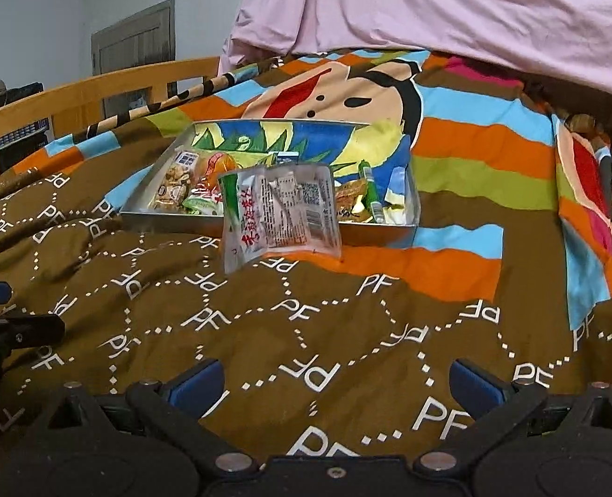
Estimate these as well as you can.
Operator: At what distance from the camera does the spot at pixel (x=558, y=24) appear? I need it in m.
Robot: 0.405 meters
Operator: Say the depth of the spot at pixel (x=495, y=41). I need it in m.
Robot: 0.511 meters
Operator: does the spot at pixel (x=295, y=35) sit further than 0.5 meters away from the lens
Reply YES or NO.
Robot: YES
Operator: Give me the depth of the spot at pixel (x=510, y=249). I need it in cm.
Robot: 30.6 centimeters
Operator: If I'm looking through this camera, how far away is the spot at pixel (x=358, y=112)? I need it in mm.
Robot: 559 millimeters
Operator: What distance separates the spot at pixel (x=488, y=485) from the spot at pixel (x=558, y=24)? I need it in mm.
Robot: 715 millimeters
